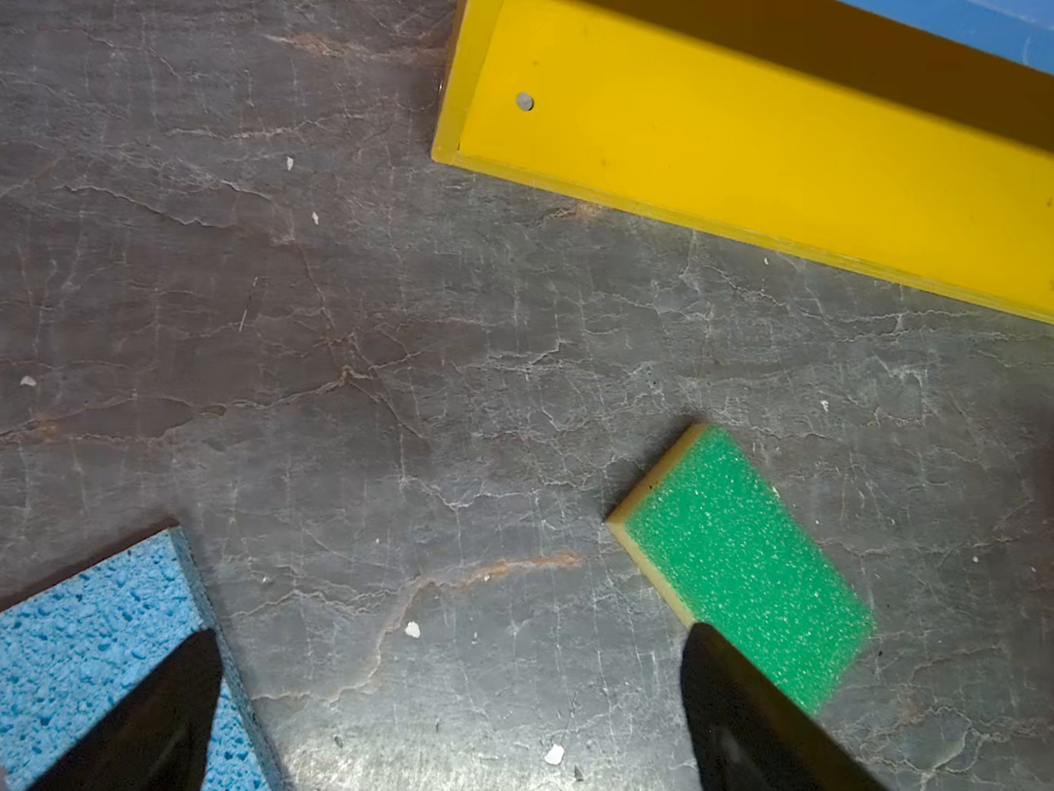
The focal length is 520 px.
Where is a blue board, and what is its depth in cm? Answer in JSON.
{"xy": [979, 2], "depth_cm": 15.2}
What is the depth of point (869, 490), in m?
0.279
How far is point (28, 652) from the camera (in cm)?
18.9
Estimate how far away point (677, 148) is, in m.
0.285
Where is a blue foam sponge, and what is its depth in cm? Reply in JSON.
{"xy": [66, 650], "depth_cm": 19.1}
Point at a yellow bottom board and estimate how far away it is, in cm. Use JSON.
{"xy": [737, 108], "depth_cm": 29.6}
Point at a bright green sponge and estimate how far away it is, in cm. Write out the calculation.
Pixel: (706, 528)
Opposite edges: (686, 625), (801, 530)
Size in pixels = sqrt((801 - 686)^2 + (625 - 530)^2) = 149 px
Actual size ≈ 7.0 cm
Depth = focal length * actual size / size in pixels = 520 * 7.0 / 149 = 24.4 cm
